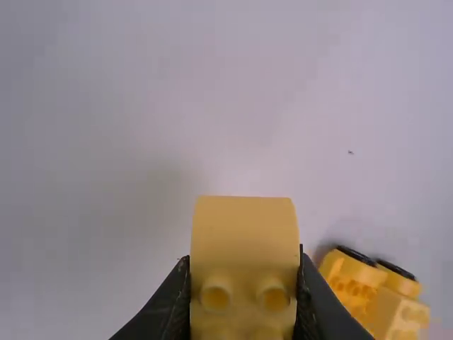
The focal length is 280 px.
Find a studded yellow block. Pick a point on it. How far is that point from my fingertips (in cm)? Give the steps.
Where the fingertips would meet: at (233, 273), depth ≈ 9.5 cm
Studded yellow block: at (244, 247), depth ≈ 8.1 cm
Forward = object depth - fingertip depth = 8.1 - 9.5 = -1.4 cm
Right of the fingertips ≈ 0.3 cm
Down from the fingertips ≈ -1.3 cm
Distance = sqrt(forward^2 + right^2 + down^2) = sqrt((-1.4)^2 + 0.3^2 + (-1.3)^2) = 1.9 cm
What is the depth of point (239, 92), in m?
0.15
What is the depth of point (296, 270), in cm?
8.0
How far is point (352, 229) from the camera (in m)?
0.20
